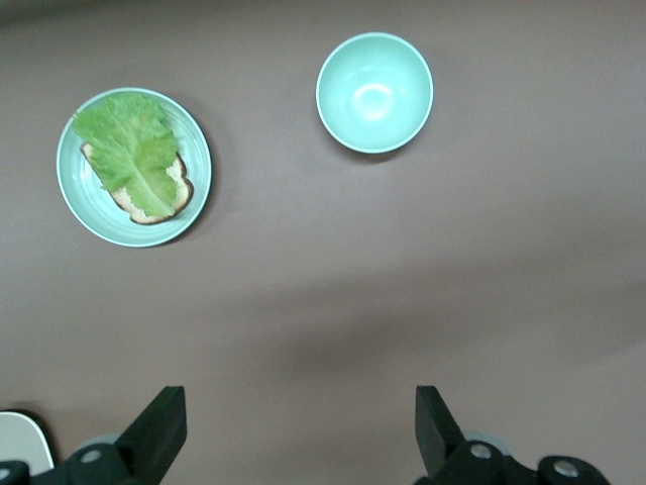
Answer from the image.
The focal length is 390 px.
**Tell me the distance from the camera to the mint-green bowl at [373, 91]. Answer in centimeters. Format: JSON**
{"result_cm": 49}

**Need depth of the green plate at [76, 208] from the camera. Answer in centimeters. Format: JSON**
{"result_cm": 50}

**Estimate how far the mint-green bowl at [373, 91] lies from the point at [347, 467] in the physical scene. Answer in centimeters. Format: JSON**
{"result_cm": 51}

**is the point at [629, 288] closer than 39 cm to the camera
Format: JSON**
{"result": false}

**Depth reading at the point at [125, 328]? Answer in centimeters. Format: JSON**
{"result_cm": 54}

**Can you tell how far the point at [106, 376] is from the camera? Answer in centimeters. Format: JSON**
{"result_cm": 55}

